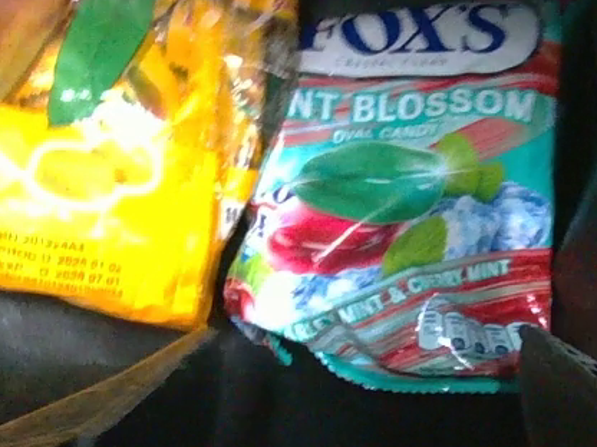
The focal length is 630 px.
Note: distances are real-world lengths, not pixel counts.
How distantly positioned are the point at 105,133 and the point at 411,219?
88 millimetres

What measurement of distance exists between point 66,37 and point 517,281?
0.461 feet

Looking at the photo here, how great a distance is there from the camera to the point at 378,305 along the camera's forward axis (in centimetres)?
16.9

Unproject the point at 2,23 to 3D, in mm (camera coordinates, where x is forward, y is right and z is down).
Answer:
(179, -79, -54)

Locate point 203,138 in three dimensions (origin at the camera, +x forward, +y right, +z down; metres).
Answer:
(0.182, -0.026, -0.024)

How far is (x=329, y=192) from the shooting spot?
175mm

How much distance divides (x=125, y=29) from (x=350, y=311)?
0.327 feet

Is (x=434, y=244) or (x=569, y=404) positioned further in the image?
(x=434, y=244)

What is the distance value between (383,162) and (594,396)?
9.6cm

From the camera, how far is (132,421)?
96 millimetres

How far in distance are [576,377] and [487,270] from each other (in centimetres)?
6.6

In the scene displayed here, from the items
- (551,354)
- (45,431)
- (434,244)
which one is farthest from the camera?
(434,244)

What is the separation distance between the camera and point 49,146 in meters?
0.180

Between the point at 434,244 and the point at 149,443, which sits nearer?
the point at 149,443

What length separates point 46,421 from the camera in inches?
3.63

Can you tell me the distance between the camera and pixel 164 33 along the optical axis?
180 mm

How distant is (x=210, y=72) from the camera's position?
0.181 meters

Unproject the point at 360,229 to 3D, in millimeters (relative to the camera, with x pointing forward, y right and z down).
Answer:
(173, 18, 2)

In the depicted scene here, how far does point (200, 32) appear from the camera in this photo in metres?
0.181

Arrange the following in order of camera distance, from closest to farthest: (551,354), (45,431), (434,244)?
(45,431), (551,354), (434,244)

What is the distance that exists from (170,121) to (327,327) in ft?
0.239

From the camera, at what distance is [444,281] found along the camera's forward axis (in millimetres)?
168

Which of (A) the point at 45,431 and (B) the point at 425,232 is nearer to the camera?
(A) the point at 45,431
